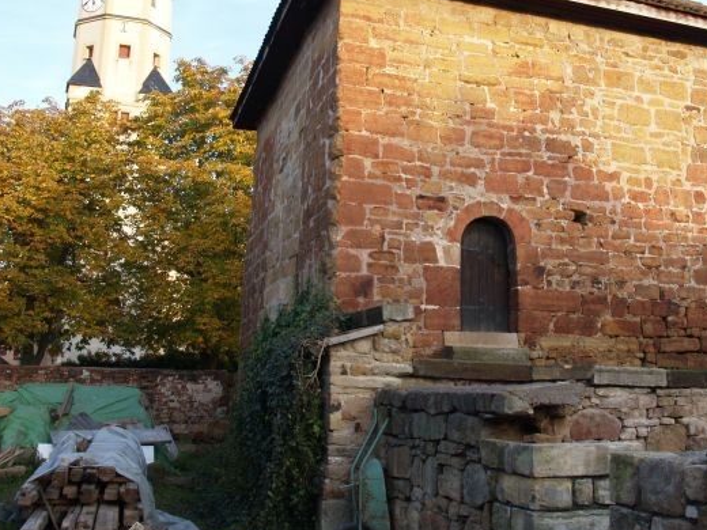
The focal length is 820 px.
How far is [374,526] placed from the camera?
269 inches

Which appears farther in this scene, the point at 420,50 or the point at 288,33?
the point at 288,33

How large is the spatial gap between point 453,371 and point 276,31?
5535 millimetres

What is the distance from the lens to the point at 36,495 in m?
8.08

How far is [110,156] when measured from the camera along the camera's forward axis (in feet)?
76.9

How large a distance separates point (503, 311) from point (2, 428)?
881 cm

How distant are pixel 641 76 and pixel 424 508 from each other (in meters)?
6.46

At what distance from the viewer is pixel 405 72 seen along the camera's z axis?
356 inches

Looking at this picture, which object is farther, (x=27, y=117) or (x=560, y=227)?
(x=27, y=117)

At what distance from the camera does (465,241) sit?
9.23 m

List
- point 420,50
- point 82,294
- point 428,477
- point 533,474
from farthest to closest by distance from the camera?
1. point 82,294
2. point 420,50
3. point 428,477
4. point 533,474

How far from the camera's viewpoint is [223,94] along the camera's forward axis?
24579 mm

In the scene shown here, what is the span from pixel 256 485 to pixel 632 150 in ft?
19.3

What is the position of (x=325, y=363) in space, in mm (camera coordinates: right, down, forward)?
(-249, 896, 7557)

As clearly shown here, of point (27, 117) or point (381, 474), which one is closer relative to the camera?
point (381, 474)

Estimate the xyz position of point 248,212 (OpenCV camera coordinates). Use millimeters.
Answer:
(-2735, -1378, 21406)

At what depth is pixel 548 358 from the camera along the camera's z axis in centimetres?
911

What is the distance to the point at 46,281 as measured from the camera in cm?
2156

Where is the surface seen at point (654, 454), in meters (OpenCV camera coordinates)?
(1.39, 0.87, 3.75)

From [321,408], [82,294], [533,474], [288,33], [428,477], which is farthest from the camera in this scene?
[82,294]

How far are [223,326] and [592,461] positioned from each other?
16938 millimetres

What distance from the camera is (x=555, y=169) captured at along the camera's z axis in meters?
9.45

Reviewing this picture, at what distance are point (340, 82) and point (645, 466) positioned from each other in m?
6.07
